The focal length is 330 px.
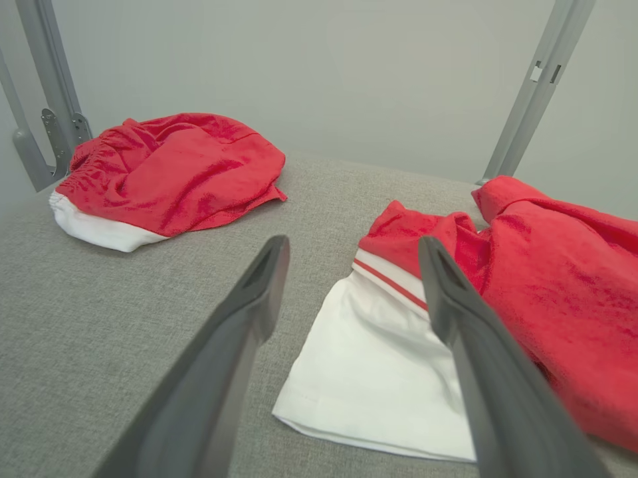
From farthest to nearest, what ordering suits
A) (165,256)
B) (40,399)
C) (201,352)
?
(165,256), (40,399), (201,352)

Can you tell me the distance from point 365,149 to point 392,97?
4.89 inches

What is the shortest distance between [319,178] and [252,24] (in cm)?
41.3

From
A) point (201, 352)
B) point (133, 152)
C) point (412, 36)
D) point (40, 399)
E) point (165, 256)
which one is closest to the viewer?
point (201, 352)

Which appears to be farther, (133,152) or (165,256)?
(133,152)

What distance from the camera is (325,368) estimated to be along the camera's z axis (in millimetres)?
188

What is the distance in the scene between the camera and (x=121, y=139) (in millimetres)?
302

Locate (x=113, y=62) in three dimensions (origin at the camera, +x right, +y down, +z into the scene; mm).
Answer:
(-403, -348, 641)

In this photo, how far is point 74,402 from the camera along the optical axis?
0.166 m

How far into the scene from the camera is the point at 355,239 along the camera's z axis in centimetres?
27.6

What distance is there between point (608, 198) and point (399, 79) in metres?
0.555

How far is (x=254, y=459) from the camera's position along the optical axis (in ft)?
0.505

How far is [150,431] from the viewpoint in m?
0.057

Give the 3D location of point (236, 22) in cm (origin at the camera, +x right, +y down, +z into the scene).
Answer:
(-15.1, -39.7, 58.4)

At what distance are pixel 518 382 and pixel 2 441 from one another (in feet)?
0.707

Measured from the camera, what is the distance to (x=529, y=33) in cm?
55.8

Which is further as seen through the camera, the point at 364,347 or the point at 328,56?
the point at 328,56

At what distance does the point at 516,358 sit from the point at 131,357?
0.192m

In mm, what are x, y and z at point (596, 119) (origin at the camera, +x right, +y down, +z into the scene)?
(554, -240, 586)

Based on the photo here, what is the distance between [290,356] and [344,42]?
60.1 cm

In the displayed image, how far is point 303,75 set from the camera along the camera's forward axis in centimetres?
63.8

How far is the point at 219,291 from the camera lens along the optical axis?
0.223m

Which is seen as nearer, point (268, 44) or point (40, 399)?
point (40, 399)
